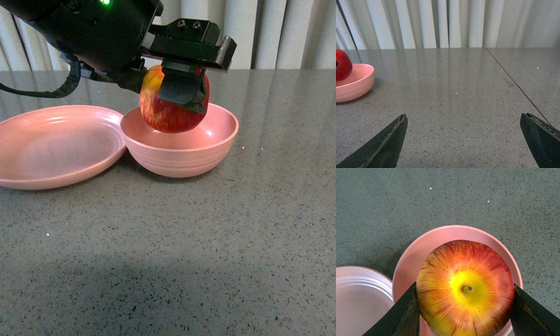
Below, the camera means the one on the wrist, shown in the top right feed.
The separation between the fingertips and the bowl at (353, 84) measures 27.7 cm.
